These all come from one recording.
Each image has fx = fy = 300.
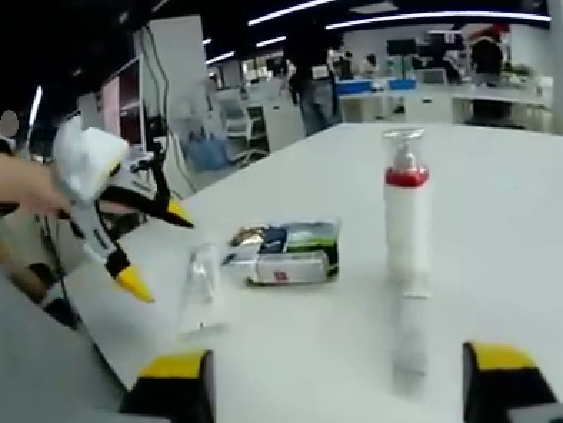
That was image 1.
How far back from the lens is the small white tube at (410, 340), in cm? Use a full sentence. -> Along the camera's viewing axis, the small white tube at (410, 340) is 20 cm out.
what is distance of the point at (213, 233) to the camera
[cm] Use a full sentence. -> Relative to the camera, the point at (213, 233) sits at a depth of 52 cm.
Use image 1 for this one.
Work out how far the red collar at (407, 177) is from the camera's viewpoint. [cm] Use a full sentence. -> The estimated depth of the red collar at (407, 177) from the camera is 25 cm.
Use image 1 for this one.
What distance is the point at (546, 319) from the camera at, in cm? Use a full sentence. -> Seen from the camera, the point at (546, 319) lies at a depth of 19 cm.
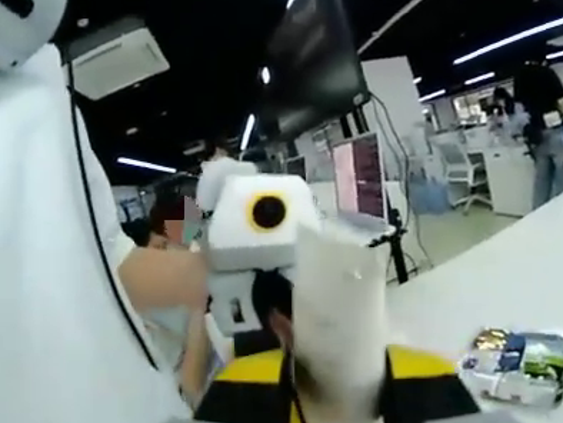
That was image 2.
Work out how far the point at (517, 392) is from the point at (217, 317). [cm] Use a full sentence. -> The segment joining the point at (517, 392) and the point at (217, 317) has a length of 35 cm.
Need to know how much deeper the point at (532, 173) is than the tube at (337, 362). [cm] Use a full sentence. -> In this image, the point at (532, 173) is behind the tube at (337, 362) by roughly 188 cm.
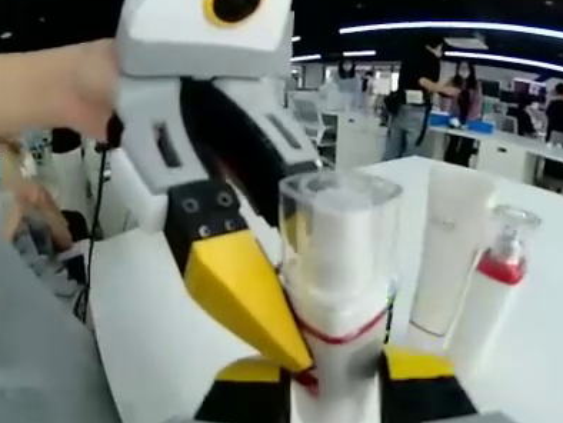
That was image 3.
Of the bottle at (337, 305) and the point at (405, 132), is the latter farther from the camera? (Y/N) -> Y
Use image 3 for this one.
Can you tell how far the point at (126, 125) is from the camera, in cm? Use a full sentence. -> The camera sees the point at (126, 125) at a depth of 10 cm.
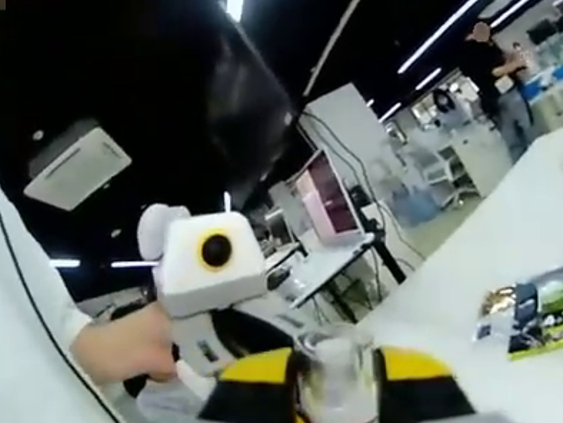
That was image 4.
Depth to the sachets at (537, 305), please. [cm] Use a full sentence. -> Along the camera's viewing axis, the sachets at (537, 305) is 26 cm out.
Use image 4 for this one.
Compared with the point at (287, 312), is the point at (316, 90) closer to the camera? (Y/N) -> N
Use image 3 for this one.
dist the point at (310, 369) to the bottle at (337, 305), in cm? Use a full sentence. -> As the crow flies, the point at (310, 369) to the bottle at (337, 305) is 3 cm.
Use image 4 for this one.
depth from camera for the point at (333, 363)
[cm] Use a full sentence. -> From where the picture was taken, the point at (333, 363) is about 9 cm away.
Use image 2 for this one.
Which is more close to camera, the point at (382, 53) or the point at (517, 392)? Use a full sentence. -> In the comparison between the point at (382, 53) and the point at (517, 392), the closer to the camera is the point at (517, 392).
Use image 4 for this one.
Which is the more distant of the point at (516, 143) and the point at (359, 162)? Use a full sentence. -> Of the point at (516, 143) and the point at (359, 162), the camera is farther from the point at (359, 162).
